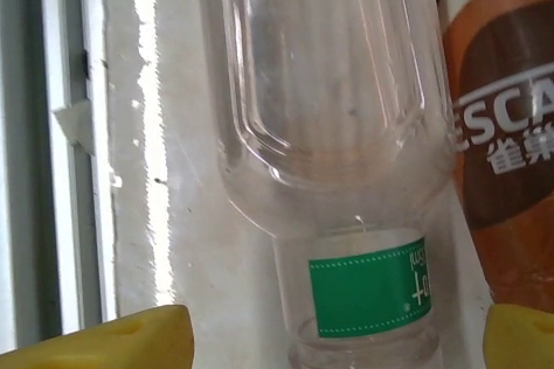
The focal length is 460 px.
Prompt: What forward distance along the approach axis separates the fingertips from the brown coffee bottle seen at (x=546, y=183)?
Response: roughly 2.4 cm

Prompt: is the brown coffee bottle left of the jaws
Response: no

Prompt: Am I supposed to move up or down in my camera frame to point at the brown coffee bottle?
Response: up

